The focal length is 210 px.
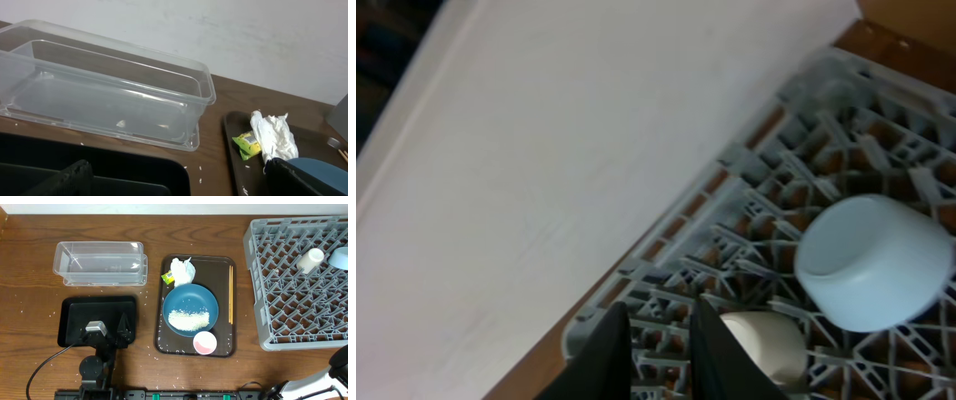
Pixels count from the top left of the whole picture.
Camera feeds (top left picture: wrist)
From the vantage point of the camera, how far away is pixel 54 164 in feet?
0.799

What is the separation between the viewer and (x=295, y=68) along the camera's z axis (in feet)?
2.021

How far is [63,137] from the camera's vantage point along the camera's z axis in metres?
0.294

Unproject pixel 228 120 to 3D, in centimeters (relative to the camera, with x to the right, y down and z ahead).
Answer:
(11.5, 4.8, 43.0)

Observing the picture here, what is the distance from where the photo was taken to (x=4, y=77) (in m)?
0.273

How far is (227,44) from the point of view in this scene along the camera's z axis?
58.2cm

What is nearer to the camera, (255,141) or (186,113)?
(186,113)

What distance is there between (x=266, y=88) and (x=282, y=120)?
11.41 inches

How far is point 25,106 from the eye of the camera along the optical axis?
0.993 ft

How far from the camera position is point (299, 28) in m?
0.554

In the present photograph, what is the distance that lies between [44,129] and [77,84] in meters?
0.091

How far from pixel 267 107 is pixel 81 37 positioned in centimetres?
47.0

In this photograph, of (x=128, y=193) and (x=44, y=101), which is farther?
(x=44, y=101)

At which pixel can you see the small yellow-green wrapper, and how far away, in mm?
(246, 143), 343 mm

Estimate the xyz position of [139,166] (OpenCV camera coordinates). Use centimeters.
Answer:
(-4.2, 8.3, 24.9)

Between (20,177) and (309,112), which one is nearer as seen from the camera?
(20,177)

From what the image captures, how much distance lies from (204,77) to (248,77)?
332 millimetres

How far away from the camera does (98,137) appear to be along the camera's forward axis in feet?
1.011
